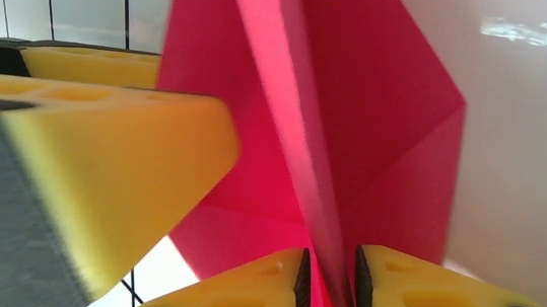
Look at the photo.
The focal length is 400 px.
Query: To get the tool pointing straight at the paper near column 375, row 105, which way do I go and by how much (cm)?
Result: 1.1 centimeters to the right / 3.1 centimeters up.
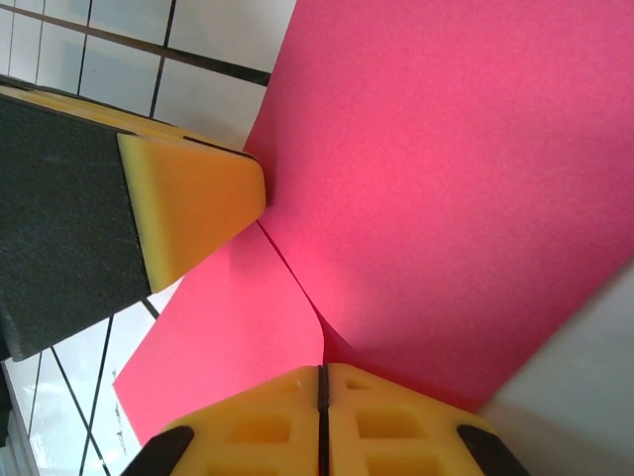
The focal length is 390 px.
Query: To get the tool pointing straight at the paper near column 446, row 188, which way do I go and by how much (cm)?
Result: 2.4 centimeters to the right / 4.7 centimeters up.
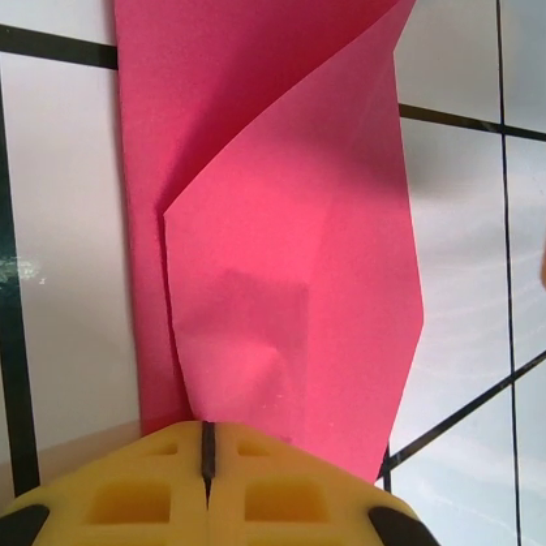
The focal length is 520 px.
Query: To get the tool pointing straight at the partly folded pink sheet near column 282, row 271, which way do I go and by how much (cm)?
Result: 1.6 centimeters to the right / 2.0 centimeters up.
